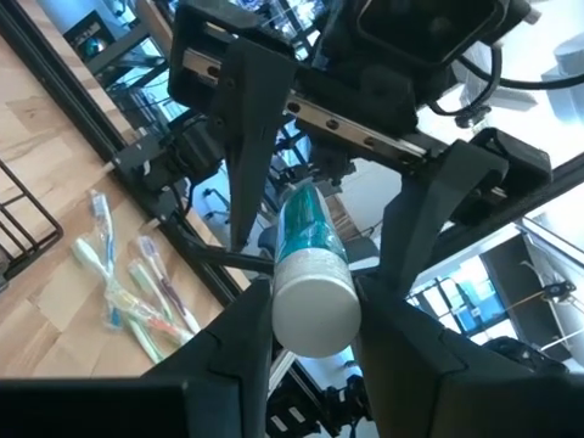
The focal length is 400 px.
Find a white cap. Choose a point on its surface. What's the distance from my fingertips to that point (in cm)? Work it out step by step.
Where the fingertips would meet: pixel (315, 291), depth ≈ 11.0 cm
White cap: pixel (315, 297), depth ≈ 9.4 cm
Ahead = object depth − fingertip depth = 9.4 − 11.0 = -1.6 cm
Right of the fingertips ≈ -0.1 cm
Down from the fingertips ≈ -0.1 cm
Straight-line distance = √(ahead² + right² + down²) = √((-1.6)² + (-0.1)² + (-0.1)²) = 1.6 cm
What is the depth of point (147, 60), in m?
2.60
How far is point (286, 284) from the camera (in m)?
0.10
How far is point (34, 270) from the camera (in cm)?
36.4
